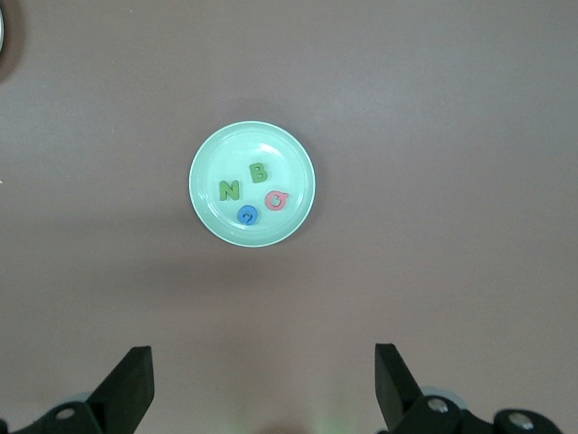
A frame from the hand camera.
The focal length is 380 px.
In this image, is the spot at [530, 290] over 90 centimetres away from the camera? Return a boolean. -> False
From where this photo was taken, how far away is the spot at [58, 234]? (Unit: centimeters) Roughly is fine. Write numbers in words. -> Sixty-four centimetres
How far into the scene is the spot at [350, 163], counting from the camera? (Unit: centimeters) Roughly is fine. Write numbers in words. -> Sixty-one centimetres
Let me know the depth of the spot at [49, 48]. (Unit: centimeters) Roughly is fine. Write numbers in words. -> Fifty-eight centimetres
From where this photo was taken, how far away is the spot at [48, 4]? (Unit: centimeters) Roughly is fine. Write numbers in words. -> Fifty-seven centimetres
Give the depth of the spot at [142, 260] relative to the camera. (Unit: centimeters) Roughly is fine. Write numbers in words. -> Sixty-four centimetres
